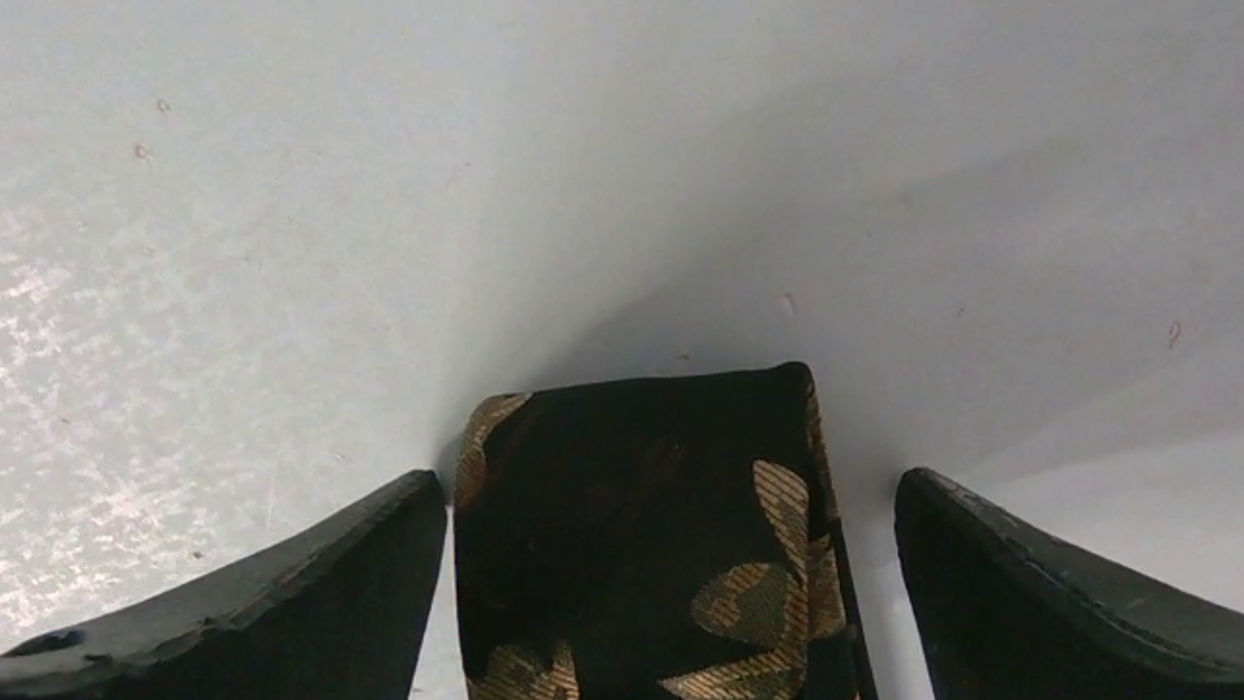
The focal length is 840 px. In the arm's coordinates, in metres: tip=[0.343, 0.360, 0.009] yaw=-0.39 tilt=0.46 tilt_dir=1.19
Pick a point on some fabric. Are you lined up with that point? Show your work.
Fabric: pixel (676, 699)
Going straight down, the gripper lands at: (664, 480)
Gap right in the image: about 0.002 m
Gap up in the image: about -0.001 m
Image right, in the arm's axes = (cos(yaw), sin(yaw)) = (cos(-0.39), sin(-0.39)) = (0.925, -0.380)
Image up, in the arm's axes = (-sin(yaw), cos(yaw)) = (0.380, 0.925)
Move = gap right * image right + gap up * image up = 0.002 * (0.925, -0.380) + (-0.001) * (0.380, 0.925) = (0.001, -0.002) m
Goal = tip + move = (0.343, 0.360) + (0.001, -0.002) = (0.344, 0.358) m
Length of the move = sqrt(0.001^2 + (-0.002)^2) = 0.002 m
Lined up (within 0.02 m)? 0.002 < 0.02, so yes
